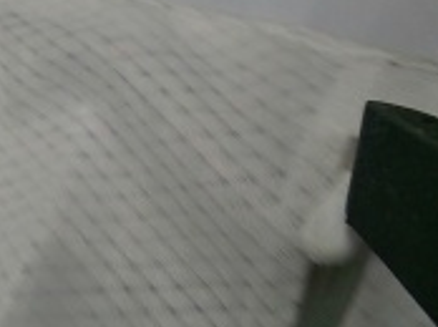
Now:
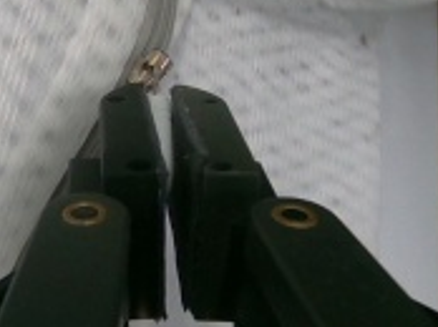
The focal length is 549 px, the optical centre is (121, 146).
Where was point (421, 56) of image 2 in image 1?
out of view
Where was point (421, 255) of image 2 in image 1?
out of view
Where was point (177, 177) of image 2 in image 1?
on the gripper
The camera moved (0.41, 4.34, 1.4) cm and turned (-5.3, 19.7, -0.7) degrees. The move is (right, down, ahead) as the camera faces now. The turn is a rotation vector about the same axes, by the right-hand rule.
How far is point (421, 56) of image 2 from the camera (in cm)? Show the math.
Same point in image 1: out of view, so can't triangulate
Depth by eye: about 19.2 cm
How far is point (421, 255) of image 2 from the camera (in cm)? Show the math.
Same point in image 1: out of view, so can't triangulate
Depth by eye: about 16.4 cm
